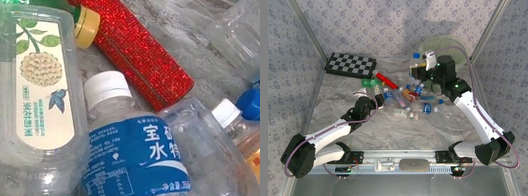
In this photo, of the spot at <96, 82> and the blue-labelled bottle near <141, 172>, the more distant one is the spot at <96, 82>.
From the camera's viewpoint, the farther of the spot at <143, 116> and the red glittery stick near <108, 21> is the red glittery stick near <108, 21>.
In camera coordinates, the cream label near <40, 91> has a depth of 19.4 centimetres.
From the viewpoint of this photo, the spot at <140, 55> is 29.0 centimetres away.
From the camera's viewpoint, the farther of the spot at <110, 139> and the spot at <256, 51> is the spot at <256, 51>.
